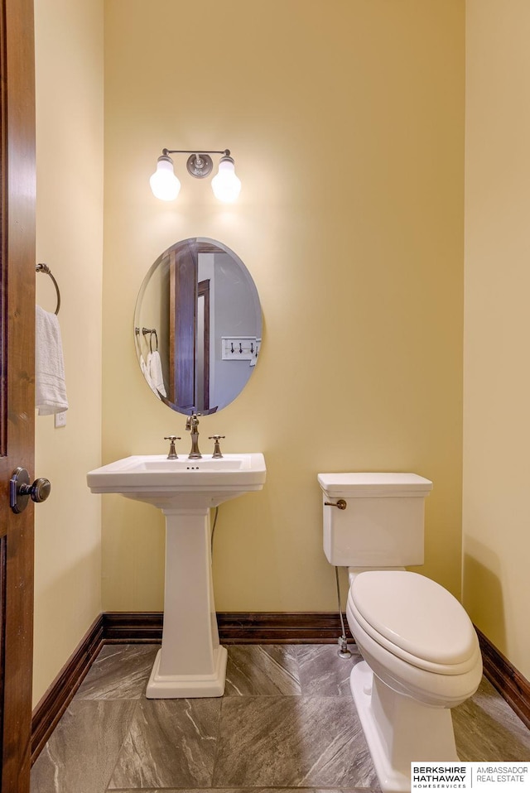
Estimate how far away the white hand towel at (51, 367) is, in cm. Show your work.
Edges: (41, 307), (46, 416)
Physical size: about 29.9 cm
Size in the image = sqrt((46 - 41)^2 + (416 - 307)^2) = 109 px
Focal length: about 410 px
Distance from the camera = focal length * physical size / size in the image = 410 * 29.9 / 109 = 112.5 cm
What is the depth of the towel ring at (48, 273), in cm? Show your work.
Edges: (36, 264), (58, 314)
Physical size: about 17.3 cm
Size in the image = sqrt((58 - 36)^2 + (314 - 264)^2) = 55 px
Distance from the camera = focal length * physical size / size in the image = 410 * 17.3 / 55 = 129.0 cm
